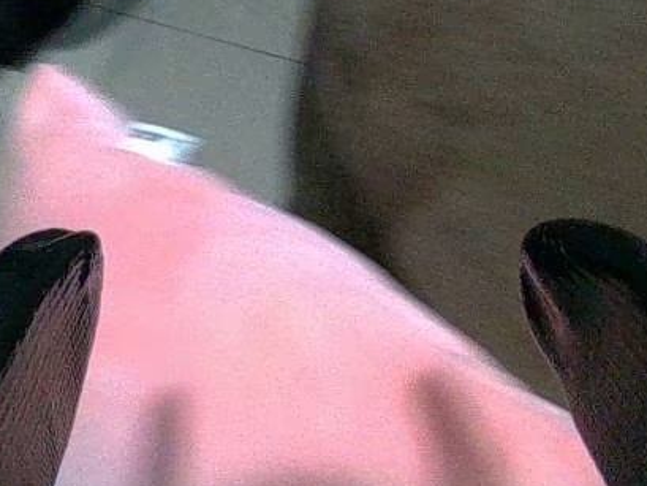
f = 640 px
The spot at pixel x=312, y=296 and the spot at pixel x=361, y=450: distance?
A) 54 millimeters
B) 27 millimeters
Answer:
A
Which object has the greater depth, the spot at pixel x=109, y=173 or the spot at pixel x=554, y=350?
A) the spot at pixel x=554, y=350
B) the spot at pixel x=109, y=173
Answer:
B
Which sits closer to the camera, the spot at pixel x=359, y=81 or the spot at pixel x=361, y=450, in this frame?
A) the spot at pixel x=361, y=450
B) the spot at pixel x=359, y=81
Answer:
A
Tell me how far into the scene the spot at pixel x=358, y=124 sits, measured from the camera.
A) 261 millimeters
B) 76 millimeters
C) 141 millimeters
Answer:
A
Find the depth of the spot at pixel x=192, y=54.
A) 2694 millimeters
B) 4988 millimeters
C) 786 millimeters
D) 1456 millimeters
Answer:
C
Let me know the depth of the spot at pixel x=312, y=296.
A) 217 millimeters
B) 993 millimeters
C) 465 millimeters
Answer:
A
